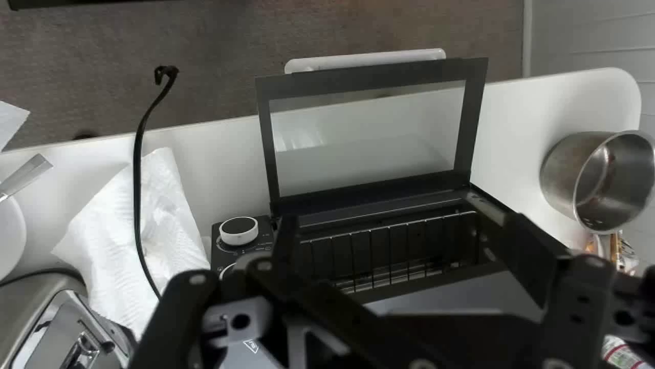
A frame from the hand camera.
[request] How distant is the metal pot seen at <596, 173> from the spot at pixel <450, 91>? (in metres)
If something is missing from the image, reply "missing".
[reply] 0.331 m
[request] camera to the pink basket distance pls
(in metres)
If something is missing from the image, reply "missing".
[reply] missing
